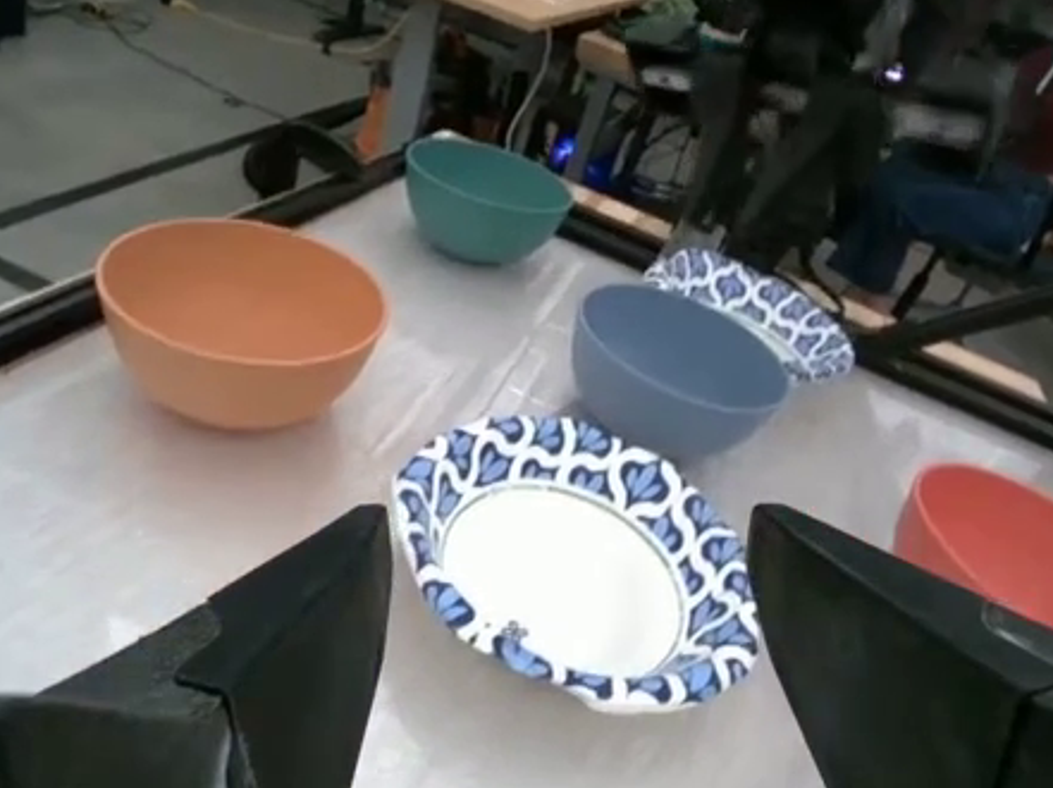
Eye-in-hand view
Should someone behind the camera, looking the same way, grab the plain red bowl at (987, 533) with their right or left hand if they want to reach across their body? -> left
Pushing the plain red bowl at (987, 533) from its left side in the image, would it travel toward the middle or the edge of the photo? -> the edge
